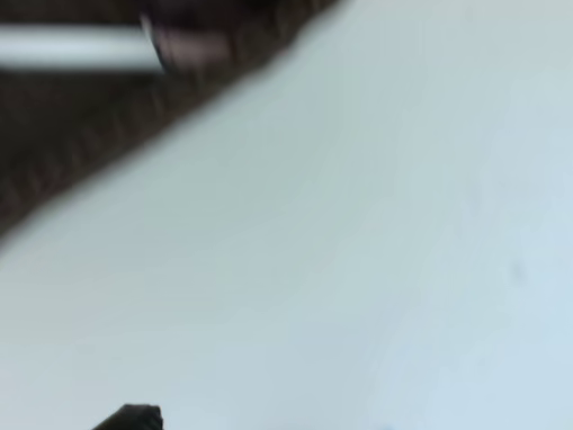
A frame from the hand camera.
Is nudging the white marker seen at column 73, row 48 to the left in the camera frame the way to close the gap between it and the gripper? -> no
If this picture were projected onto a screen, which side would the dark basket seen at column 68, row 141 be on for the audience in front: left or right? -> left
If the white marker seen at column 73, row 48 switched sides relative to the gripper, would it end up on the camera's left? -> no
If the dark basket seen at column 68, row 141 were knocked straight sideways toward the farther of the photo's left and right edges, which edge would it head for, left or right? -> right
